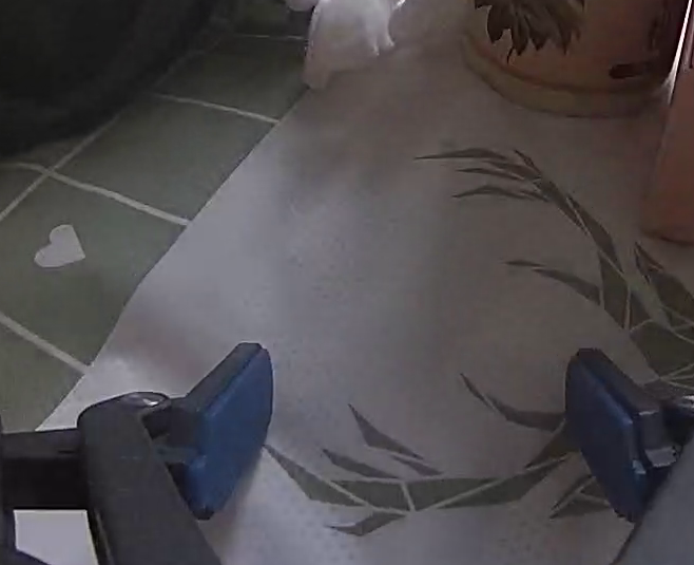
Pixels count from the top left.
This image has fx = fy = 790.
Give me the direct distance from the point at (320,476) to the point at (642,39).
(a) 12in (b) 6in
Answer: b
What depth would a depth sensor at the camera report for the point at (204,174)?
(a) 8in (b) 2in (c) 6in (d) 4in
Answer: a
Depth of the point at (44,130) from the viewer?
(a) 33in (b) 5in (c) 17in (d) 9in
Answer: d
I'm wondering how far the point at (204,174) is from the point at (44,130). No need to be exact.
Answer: 2in
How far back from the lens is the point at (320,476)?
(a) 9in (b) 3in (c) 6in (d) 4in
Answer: c
